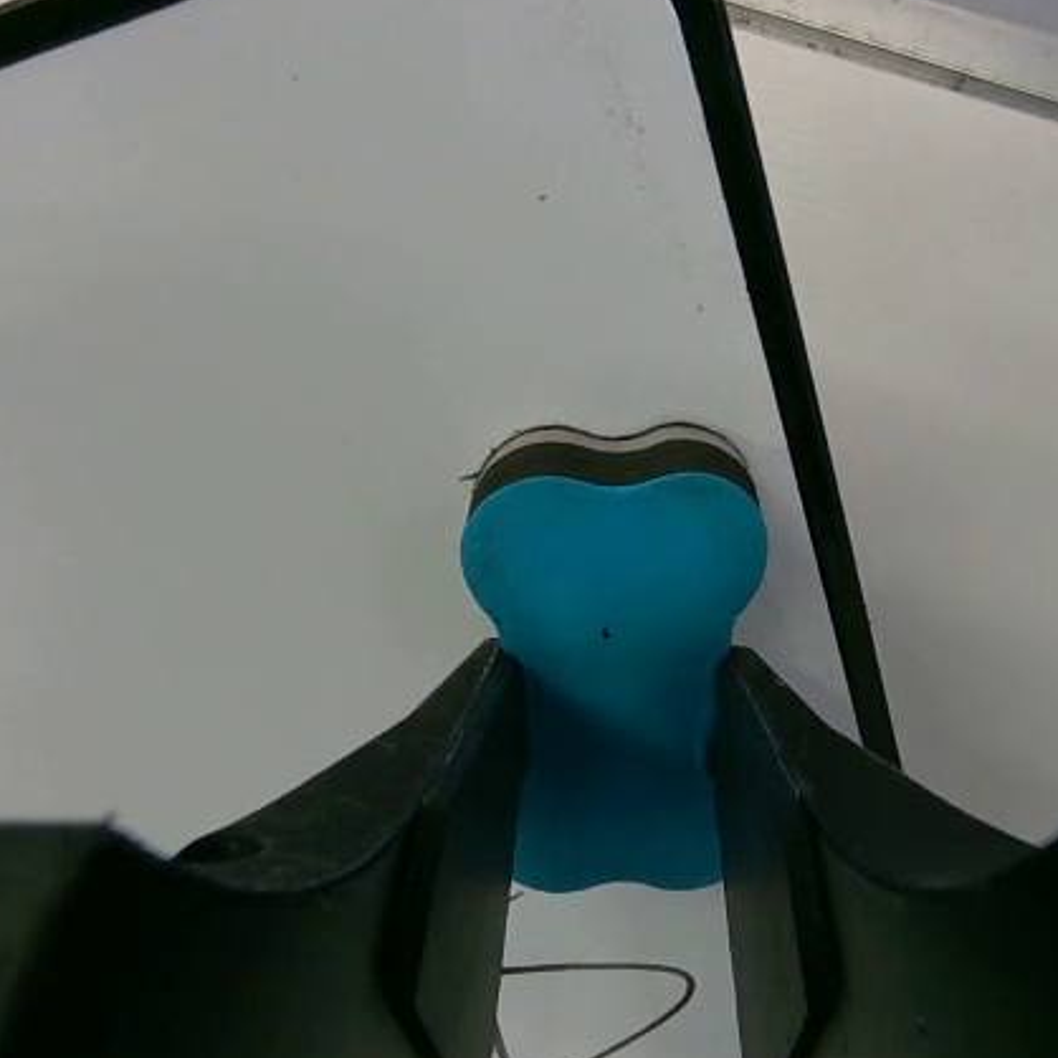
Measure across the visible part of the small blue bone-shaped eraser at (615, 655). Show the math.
True size: about 6.5 cm
Opposite edges: (611, 440), (620, 880)
Apparent size = sqrt((620 - 611)^2 + (880 - 440)^2) = 440 px
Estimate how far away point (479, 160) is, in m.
0.124
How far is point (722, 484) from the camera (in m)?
0.125
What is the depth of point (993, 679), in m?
0.274
